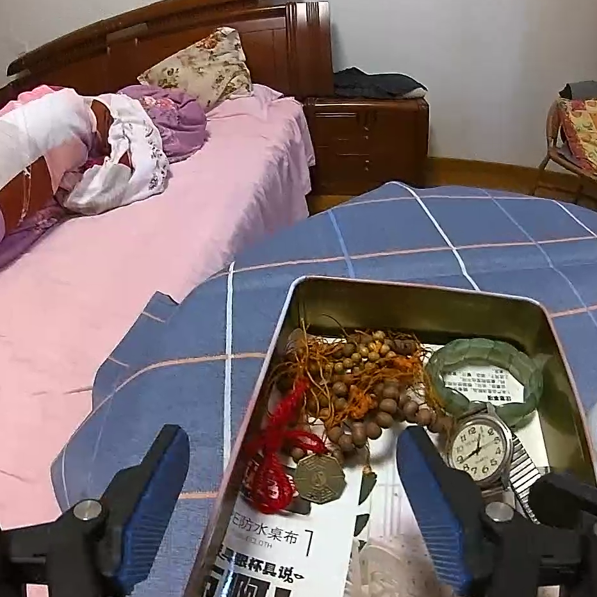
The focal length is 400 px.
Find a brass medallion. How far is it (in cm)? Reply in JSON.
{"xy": [319, 474], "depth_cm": 17.0}
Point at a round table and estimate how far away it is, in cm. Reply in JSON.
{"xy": [480, 247], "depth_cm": 30.7}
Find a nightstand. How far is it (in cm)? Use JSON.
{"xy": [364, 138], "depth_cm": 153.6}
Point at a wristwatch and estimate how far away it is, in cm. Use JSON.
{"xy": [480, 446], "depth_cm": 16.3}
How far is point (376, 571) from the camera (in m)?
0.14
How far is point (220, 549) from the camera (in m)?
0.14
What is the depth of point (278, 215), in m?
1.00
